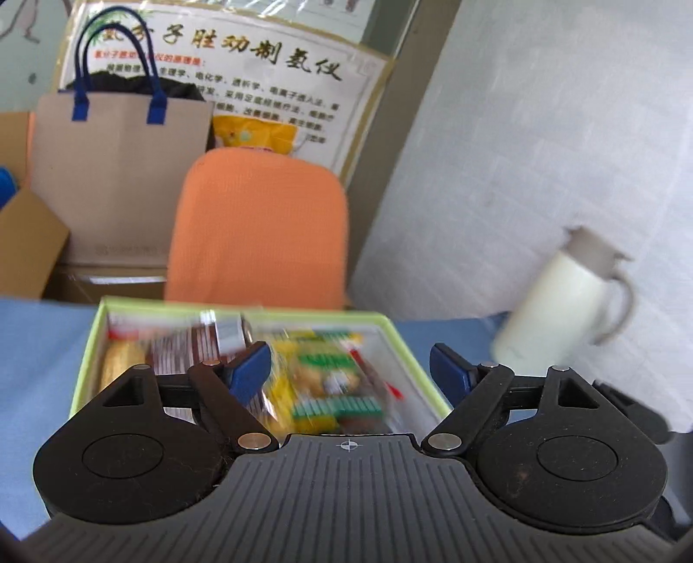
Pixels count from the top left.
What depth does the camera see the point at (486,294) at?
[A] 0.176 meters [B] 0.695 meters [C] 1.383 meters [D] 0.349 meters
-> B
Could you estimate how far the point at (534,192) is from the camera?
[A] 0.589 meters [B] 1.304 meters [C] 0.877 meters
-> A
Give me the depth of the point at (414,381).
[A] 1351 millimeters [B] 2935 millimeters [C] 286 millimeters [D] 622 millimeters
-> C
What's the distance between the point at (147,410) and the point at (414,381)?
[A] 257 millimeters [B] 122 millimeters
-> A
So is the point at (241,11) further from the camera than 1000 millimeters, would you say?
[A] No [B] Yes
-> A
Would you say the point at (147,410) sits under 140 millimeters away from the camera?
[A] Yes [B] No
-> A
